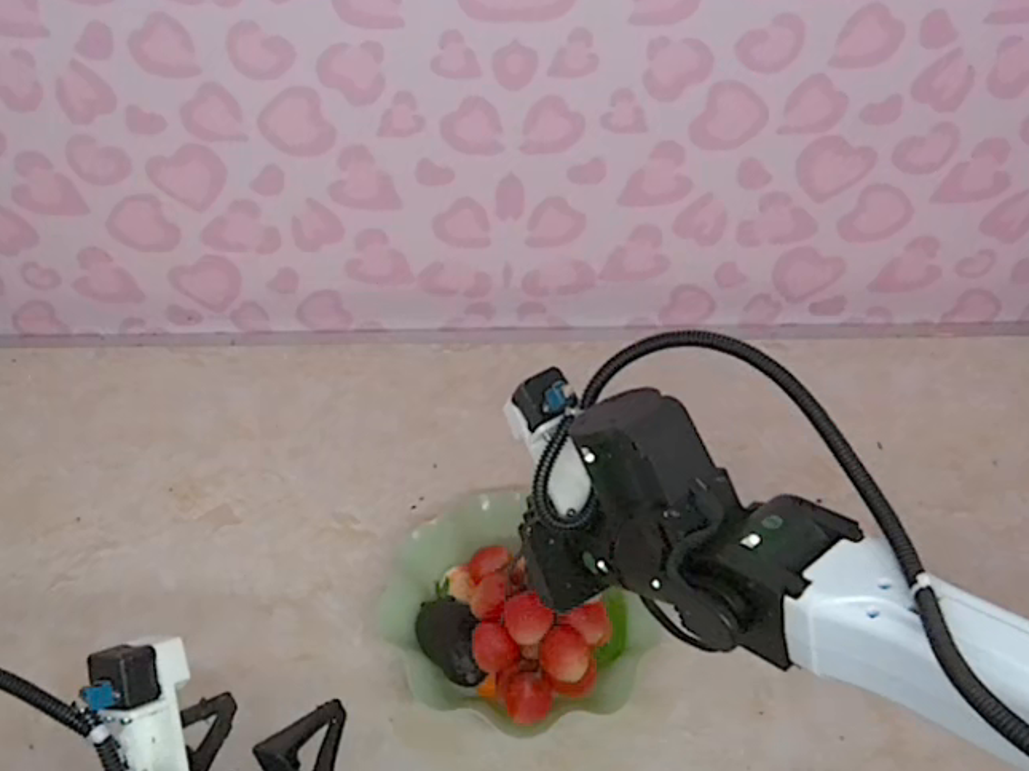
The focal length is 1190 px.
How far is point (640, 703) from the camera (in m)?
0.98
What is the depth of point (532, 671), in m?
0.89
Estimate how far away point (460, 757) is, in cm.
93.9
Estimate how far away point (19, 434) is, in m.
1.18
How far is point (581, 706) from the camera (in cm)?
89.4
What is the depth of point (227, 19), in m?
1.01
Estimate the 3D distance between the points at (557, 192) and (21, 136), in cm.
49.6
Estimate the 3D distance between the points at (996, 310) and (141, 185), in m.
0.89
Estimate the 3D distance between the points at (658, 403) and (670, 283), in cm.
60.1
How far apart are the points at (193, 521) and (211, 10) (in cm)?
44.5
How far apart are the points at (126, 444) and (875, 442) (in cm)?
72.3
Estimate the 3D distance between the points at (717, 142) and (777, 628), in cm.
62.2
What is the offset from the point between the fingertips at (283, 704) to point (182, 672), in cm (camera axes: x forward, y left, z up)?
-8.7, 4.5, 3.7
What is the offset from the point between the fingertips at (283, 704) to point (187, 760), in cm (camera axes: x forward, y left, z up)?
-10.0, 3.9, -0.9
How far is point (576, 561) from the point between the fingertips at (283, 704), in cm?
20.9
